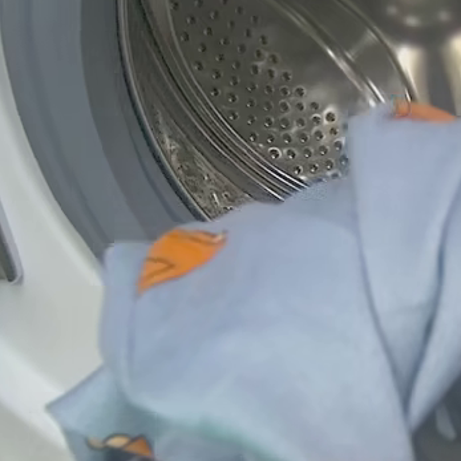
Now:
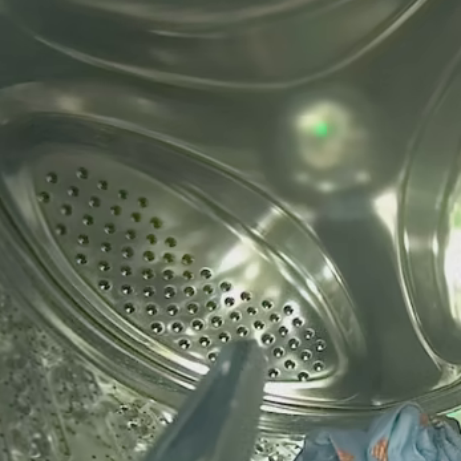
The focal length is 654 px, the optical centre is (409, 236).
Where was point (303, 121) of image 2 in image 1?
out of view
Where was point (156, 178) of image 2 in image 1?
out of view
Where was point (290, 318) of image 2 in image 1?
hidden
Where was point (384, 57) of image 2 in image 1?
out of view
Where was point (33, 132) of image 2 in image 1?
out of view
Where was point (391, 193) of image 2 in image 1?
out of view
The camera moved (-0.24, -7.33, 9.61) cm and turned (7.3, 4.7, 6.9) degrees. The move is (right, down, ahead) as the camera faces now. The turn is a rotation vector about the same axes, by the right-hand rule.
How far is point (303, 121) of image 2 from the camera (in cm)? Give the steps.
Match in image 1: out of view, so can't triangulate
Estimated depth ≈ 45.1 cm
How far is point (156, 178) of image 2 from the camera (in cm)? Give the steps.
Match in image 1: out of view, so can't triangulate
Estimated depth ≈ 46.5 cm
